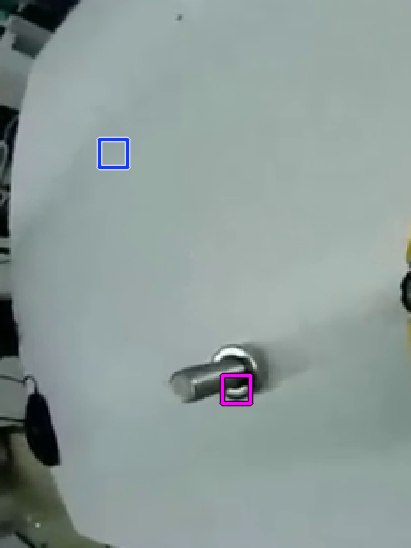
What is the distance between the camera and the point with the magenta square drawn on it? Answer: 0.206 m from the camera.
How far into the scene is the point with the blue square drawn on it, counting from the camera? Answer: Estimated at 0.351 m.
